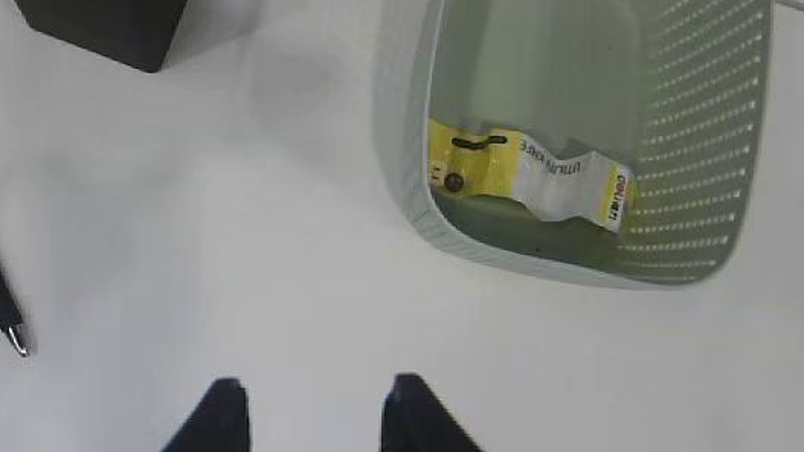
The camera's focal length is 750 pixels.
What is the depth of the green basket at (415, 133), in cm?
36.5
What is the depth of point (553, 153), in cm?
42.6
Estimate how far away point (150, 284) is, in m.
0.39
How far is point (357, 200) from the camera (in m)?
0.41
